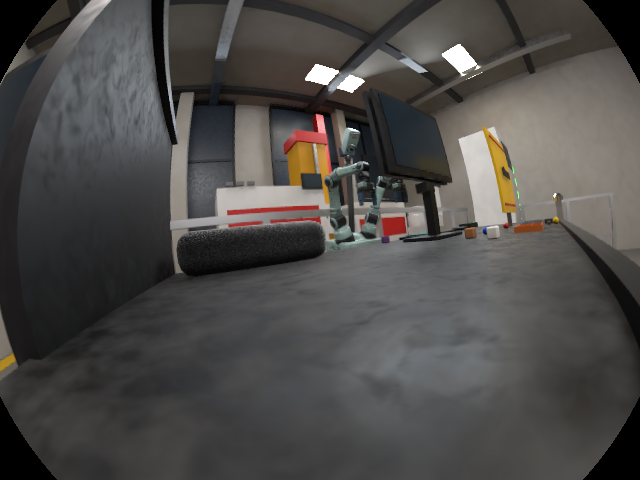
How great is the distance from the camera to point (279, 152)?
13.409 ft

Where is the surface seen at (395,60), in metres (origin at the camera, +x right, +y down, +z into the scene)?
(1.398, -3.325, 2.820)

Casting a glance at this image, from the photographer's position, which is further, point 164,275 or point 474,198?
point 474,198

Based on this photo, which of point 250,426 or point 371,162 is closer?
point 250,426

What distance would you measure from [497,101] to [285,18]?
4721 mm

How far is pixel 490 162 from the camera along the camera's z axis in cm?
237.6

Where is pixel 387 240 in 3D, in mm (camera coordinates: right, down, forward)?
(380, 3, 1168)

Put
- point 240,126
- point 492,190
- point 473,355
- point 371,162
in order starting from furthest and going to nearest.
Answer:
1. point 371,162
2. point 240,126
3. point 492,190
4. point 473,355

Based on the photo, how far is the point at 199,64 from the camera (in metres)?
2.302

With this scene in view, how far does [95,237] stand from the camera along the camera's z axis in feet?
0.575

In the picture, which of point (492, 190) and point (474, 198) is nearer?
point (492, 190)

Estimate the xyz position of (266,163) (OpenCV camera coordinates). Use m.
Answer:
(-1.082, -1.547, 4.064)

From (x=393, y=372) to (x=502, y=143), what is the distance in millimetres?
3891

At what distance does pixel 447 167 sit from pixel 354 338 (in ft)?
4.327

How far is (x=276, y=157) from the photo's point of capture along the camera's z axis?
4052mm

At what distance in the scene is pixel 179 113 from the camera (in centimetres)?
274.7

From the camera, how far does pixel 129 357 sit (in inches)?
3.61

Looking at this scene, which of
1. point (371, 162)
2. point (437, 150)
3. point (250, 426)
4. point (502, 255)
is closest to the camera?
point (250, 426)

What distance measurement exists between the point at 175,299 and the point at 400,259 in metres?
0.447

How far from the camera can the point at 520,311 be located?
95 mm

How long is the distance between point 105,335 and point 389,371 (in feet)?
0.794

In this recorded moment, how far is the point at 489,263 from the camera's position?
247mm

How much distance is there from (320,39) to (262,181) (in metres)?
2.851
